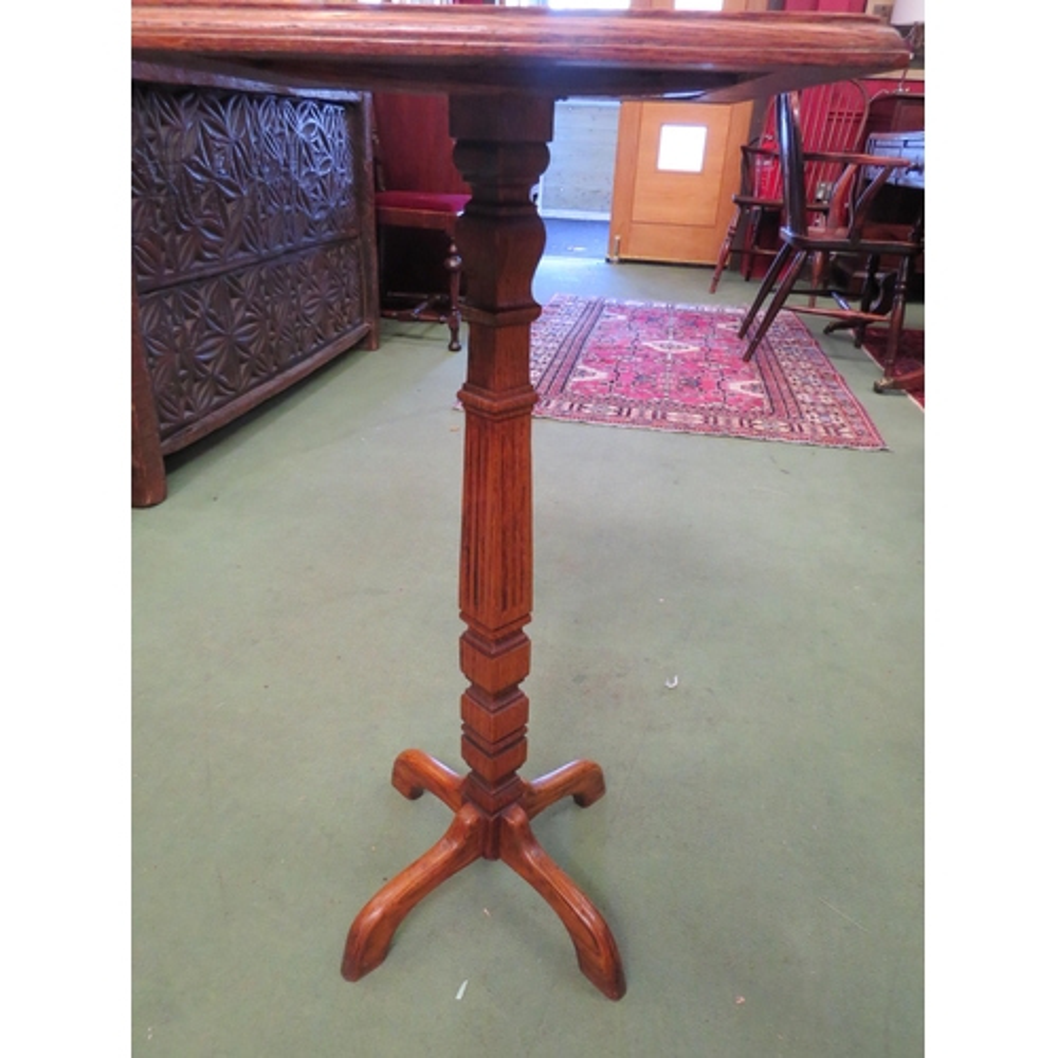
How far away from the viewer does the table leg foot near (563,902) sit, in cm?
88.6
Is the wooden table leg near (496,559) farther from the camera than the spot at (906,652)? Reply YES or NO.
NO
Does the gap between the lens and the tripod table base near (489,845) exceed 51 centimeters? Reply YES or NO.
YES
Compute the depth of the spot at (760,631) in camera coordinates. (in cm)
128.1
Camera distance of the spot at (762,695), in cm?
117.2
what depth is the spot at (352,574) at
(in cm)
135.9
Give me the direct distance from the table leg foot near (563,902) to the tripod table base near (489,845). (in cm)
8.8
